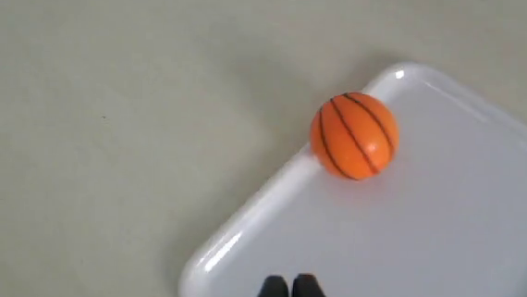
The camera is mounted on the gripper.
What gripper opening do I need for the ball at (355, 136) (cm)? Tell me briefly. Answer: To fit around the ball at (355, 136), the fingers should spread 5.8cm.
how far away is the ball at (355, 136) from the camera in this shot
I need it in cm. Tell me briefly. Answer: From where the picture was taken, the ball at (355, 136) is about 28.1cm away.
